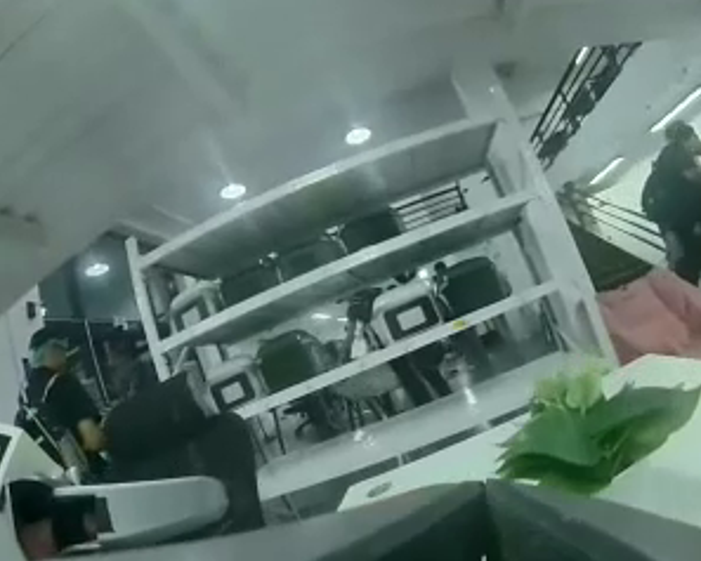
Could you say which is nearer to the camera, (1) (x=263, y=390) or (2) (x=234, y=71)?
(1) (x=263, y=390)

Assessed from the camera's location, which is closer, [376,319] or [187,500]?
[187,500]

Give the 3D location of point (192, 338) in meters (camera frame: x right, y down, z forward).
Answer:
(-0.737, 0.252, 1.688)

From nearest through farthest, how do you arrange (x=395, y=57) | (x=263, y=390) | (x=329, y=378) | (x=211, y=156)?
(x=329, y=378)
(x=263, y=390)
(x=395, y=57)
(x=211, y=156)

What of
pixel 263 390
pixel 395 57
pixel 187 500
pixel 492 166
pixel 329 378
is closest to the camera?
pixel 187 500

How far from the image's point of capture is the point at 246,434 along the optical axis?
88.3 cm

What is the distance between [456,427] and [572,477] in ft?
4.033

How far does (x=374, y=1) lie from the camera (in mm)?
1866

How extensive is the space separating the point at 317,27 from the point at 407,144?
3.566ft

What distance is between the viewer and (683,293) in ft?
4.364

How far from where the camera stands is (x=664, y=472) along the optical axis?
0.261m

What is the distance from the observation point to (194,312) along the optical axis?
72.58 inches

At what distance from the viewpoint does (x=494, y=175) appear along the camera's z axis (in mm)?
2008

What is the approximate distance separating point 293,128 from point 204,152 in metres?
0.679

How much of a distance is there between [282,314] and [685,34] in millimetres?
3885

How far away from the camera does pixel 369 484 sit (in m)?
0.742

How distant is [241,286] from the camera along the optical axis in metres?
1.790

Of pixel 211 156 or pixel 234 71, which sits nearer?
pixel 234 71

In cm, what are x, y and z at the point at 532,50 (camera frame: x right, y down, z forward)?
(113.7, -167.1, 205.2)

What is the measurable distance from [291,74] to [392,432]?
226.2 cm

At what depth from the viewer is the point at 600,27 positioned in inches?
76.53

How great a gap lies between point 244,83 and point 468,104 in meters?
1.446

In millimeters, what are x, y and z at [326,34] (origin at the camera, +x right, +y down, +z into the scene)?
(-232, -1492, 2047)
